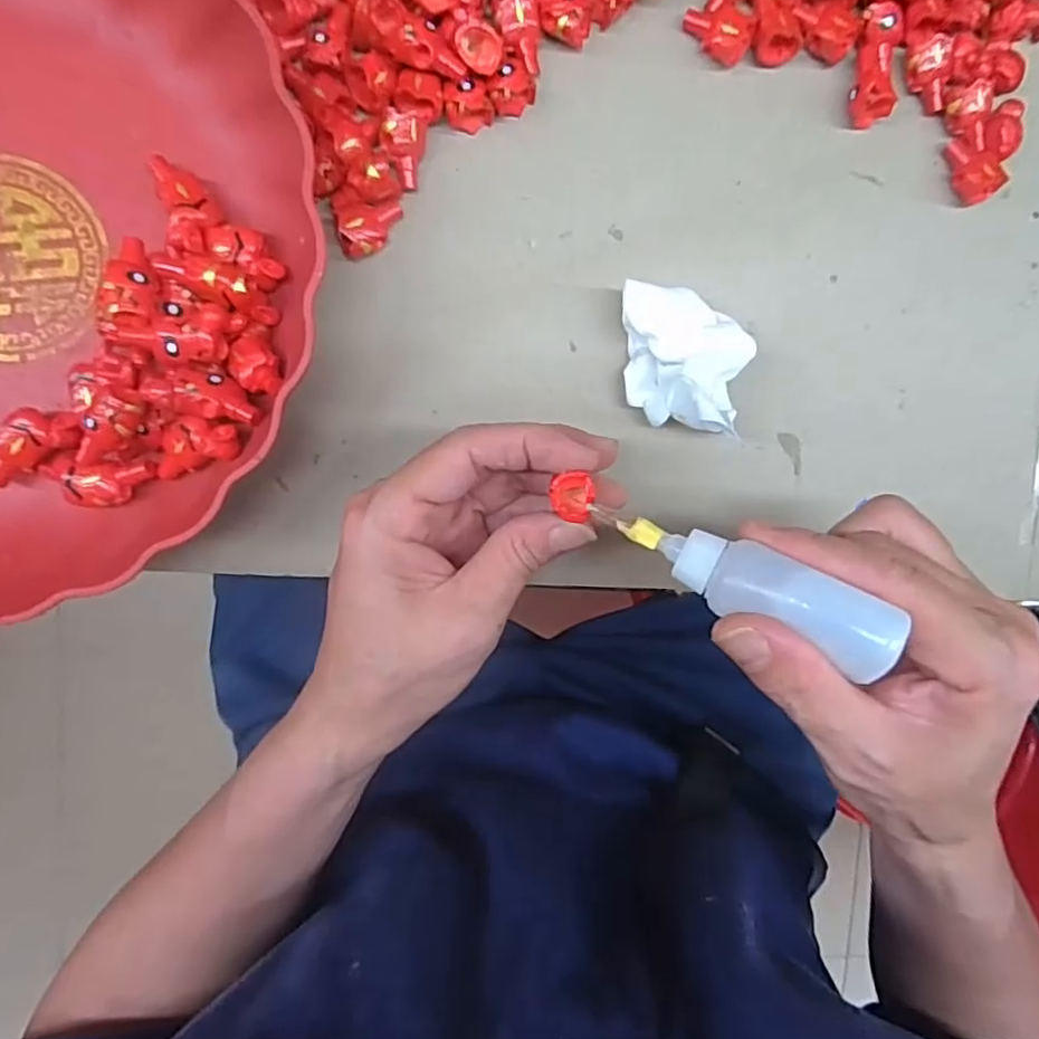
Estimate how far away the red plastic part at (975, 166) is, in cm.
27.2
